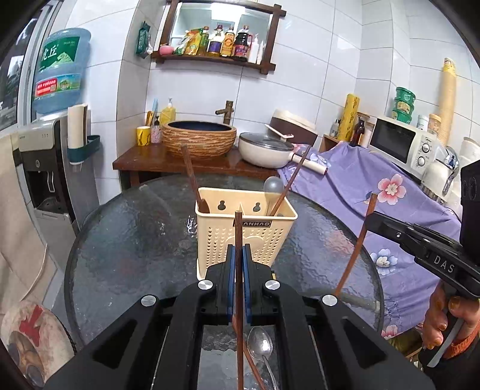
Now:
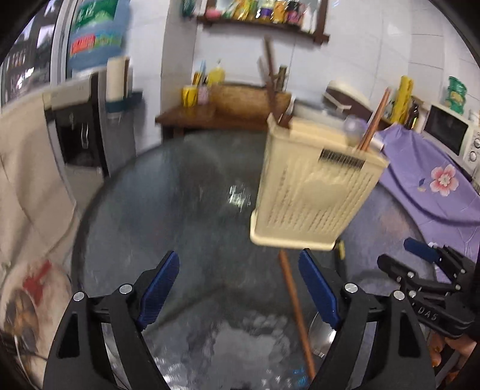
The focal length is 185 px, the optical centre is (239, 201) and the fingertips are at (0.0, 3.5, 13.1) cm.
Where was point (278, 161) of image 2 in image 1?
[203, 230]
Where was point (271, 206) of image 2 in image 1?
[205, 257]
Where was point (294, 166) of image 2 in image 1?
[216, 231]
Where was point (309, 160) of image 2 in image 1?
[226, 227]
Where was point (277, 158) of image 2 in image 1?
[202, 228]
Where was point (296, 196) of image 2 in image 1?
[223, 249]
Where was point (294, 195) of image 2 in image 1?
[221, 248]
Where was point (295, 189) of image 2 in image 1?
[220, 244]
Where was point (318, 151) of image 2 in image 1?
[232, 221]
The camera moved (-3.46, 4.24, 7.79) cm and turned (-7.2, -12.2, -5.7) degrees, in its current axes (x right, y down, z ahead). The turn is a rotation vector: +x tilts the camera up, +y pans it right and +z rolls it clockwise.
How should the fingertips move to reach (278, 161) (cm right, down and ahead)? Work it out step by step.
Match in image 1: (203, 230)
Lens distortion: small
With the camera's turn undone = (203, 230) rotated by (7.2, 12.2, 5.7) degrees = (242, 204)
Parallax in y = 204 - 161 = 43 px
Pixels from centre = 204 - 201 = 3 px
Depth = (focal length · move down - pixels from centre · move ahead) / parallax = (185 · 4.24 - 3 · 7.79) / 43 = (784.4 - 23.37) / 43 = 761.03 / 43 = 17.7 cm
Right of the camera ≈ 3.8 cm
Down from the camera ≈ -4.0 cm
From the fingertips = (right, down, depth) - fingertips = (3.8, -4.0, 17.7) - (0.0, 3.5, 13.1) = (3.8, -7.5, 4.6) cm
Between the fingers? no
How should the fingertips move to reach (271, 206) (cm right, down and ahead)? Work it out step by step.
Match in image 1: (205, 257)
Lens distortion: too large to triangulate
Depth ≈ 21.1 cm
Right of the camera = (x - centre x) · depth / focal length = (271 - 239) · 21.1 / 185 = 3.6 cm
Down from the camera = (y - centre y) · depth / focal length = (206 - 201) · 21.1 / 185 = 0.6 cm
From the fingertips = (right, down, depth) - fingertips = (3.6, 0.6, 21.1) - (0.0, 3.5, 13.1) = (3.6, -2.9, 8.0) cm
Between the fingers? no
